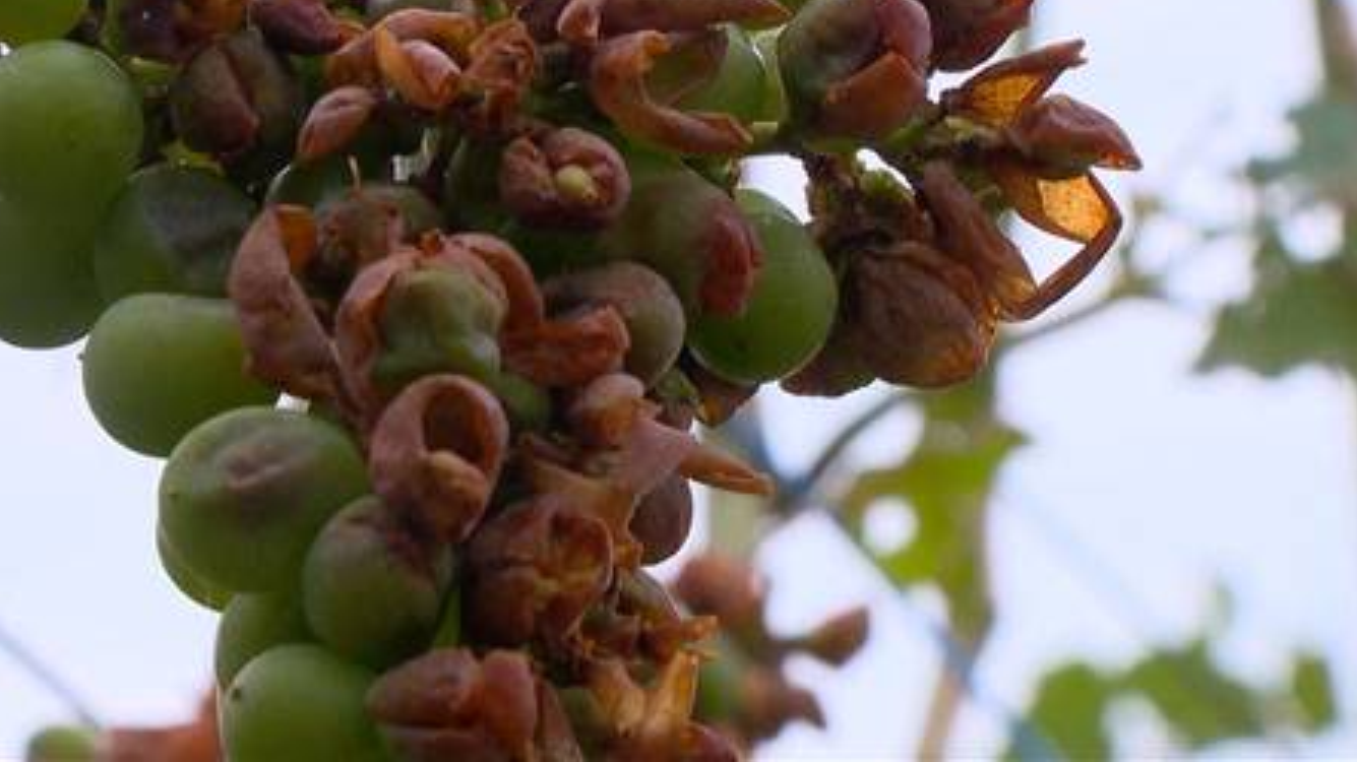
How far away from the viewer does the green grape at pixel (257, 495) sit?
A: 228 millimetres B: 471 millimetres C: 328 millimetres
C
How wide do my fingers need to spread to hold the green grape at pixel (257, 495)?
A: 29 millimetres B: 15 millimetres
B
